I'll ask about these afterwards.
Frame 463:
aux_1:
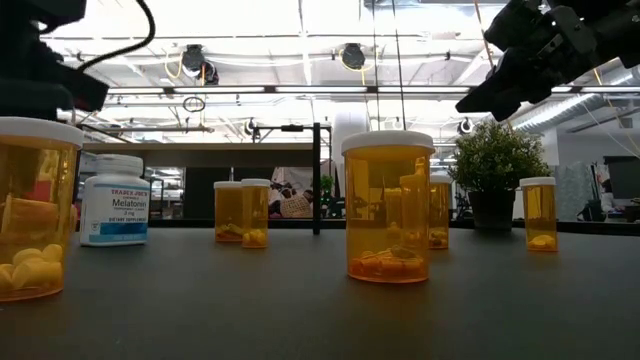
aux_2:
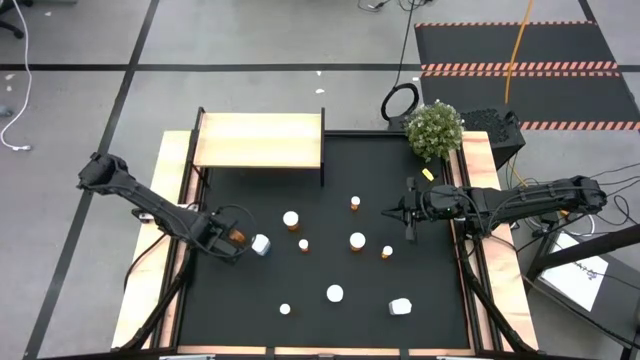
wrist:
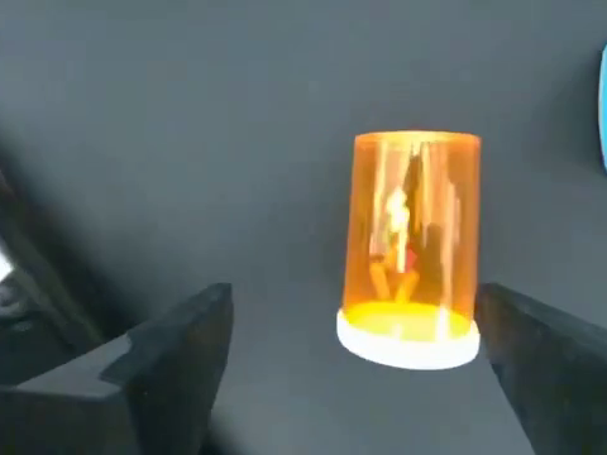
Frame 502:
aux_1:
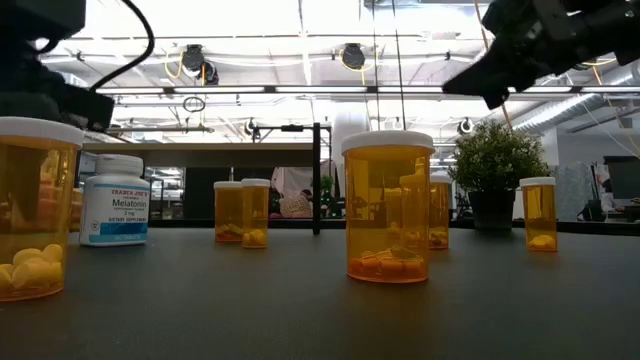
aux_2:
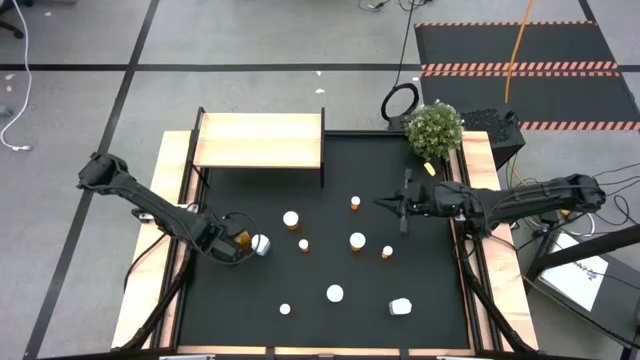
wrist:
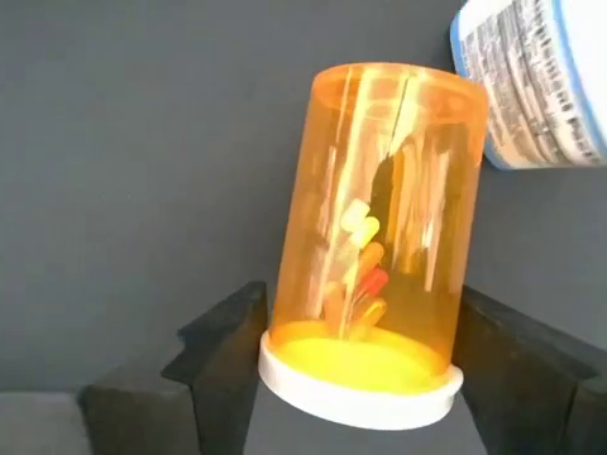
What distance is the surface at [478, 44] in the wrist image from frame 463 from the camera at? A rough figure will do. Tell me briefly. Depth: 14 cm.
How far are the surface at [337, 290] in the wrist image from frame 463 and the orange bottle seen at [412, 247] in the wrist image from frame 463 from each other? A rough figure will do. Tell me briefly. roughly 5 cm
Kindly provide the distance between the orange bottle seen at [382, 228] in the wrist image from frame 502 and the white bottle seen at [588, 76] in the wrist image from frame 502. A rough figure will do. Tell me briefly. About 5 cm.
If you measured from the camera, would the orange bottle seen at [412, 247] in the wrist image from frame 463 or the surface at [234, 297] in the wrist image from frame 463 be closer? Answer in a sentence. The orange bottle seen at [412, 247] in the wrist image from frame 463 is nearer the lens.
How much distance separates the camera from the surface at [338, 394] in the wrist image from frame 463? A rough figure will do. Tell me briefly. That's 16 cm.
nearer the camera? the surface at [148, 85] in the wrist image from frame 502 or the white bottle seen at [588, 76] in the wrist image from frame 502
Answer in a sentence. That's the white bottle seen at [588, 76] in the wrist image from frame 502.
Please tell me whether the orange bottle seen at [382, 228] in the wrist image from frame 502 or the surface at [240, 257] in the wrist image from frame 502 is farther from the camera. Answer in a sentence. The surface at [240, 257] in the wrist image from frame 502 is deeper.
